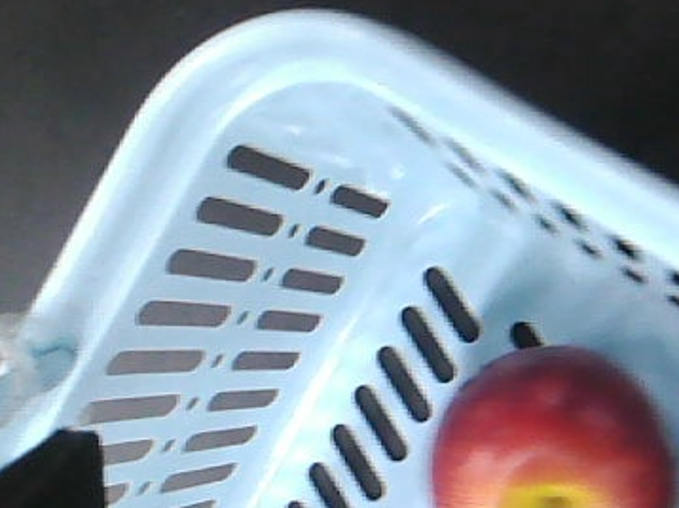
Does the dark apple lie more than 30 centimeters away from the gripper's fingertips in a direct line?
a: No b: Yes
a: No
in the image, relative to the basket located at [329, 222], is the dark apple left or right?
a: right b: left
a: right
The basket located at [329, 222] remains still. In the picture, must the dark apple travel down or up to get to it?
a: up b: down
a: up
